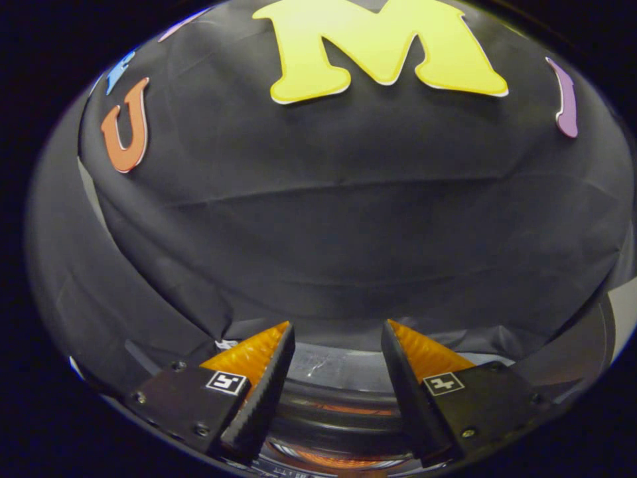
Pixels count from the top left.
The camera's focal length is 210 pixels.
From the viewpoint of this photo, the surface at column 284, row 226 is 17.1 in away.
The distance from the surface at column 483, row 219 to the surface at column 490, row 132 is 7.6 in.
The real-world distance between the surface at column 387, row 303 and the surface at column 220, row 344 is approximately 38.4 in.
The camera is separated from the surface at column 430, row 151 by 10.2 in.
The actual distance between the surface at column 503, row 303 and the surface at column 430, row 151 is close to 24.2 in.
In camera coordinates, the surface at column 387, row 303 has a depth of 22.4 in.
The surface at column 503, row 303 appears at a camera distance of 18.2 in.
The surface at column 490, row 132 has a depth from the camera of 8.0 in.
